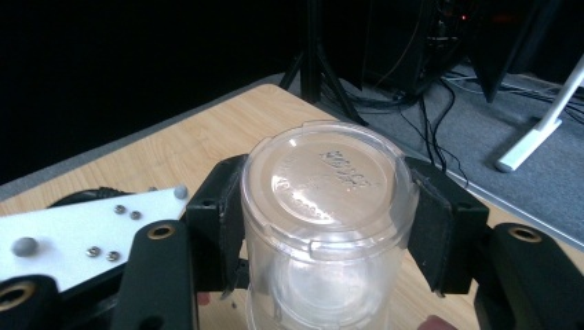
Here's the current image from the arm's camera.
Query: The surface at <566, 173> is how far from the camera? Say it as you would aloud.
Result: Four feet
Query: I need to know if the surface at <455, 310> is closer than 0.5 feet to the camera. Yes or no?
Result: No
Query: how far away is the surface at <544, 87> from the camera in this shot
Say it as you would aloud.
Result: Five feet
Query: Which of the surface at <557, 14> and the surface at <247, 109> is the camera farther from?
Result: The surface at <557, 14>
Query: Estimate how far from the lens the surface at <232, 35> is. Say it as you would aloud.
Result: Four feet
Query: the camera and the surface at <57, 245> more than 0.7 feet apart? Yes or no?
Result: No
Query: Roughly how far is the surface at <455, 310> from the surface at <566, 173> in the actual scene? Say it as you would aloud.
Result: Four feet
